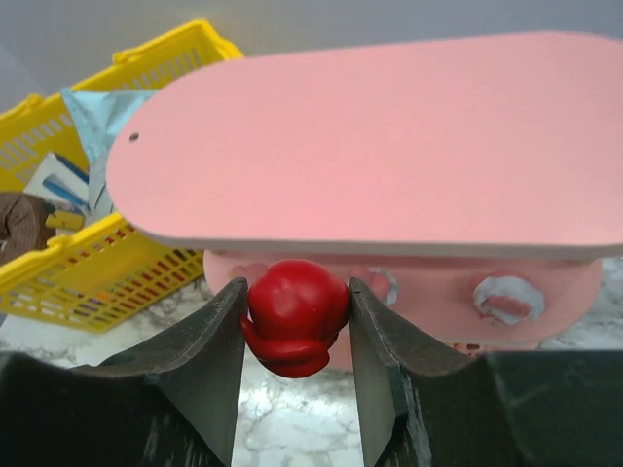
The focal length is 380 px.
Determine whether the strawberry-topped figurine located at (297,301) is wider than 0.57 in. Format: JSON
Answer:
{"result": true}
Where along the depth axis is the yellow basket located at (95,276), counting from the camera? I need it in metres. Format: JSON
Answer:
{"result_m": 0.504}
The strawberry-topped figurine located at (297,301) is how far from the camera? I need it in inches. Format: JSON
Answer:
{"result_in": 4.7}
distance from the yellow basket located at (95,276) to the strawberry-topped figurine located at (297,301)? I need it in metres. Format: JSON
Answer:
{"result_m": 0.481}
